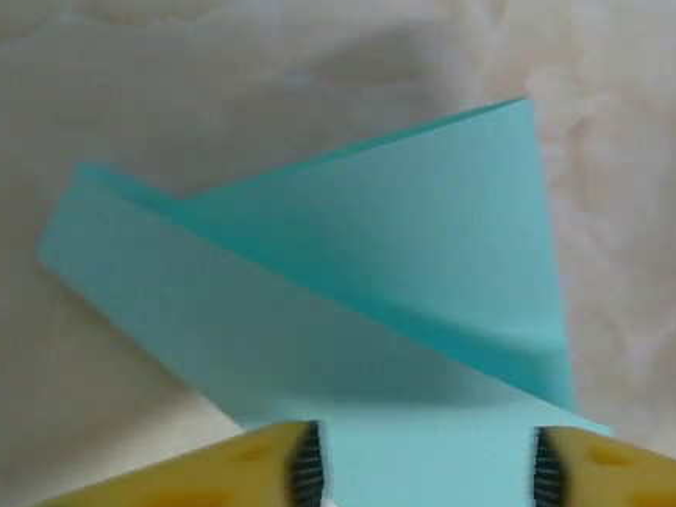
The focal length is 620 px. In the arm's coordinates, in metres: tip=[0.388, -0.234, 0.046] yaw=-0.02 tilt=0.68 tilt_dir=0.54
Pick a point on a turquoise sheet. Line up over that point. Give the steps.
Turquoise sheet: at (403, 256)
Spot straight below the gripper: (368, 411)
Error right in the image ≈ 0.006 m
Error up in the image ≈ 0.027 m
Image right, in the arm's axes = (cos(yaw), sin(yaw)) = (cos(-0.02), sin(-0.02)) = (1.000, -0.020)
Image up, in the arm's axes = (-sin(yaw), cos(yaw)) = (0.020, 1.000)
Move = error right × image right + error up × image up = 0.006 × (1.000, -0.020) + 0.027 × (0.020, 1.000) = (0.007, 0.027) m
Target = tip + move = (0.388, -0.234) + (0.007, 0.027) = (0.395, -0.207) m
Distance to move = √(0.007² + 0.027²) = 0.028 m
Lined up to begin with (within 0.02 m)? 0.028 ≥ 0.02, so no
